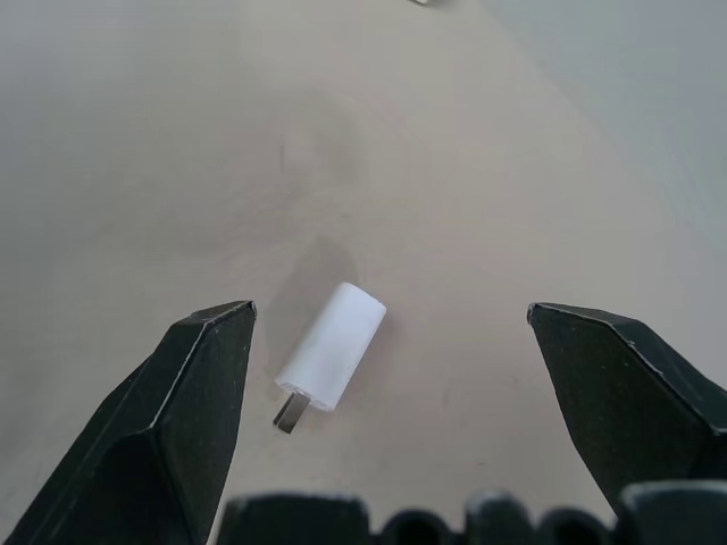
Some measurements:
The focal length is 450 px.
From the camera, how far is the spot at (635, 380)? Around 6.8 cm.
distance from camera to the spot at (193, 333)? Around 7.4 cm.
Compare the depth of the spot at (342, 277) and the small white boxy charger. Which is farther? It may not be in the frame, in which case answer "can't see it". The spot at (342, 277).
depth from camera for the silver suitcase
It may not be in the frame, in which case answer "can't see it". can't see it
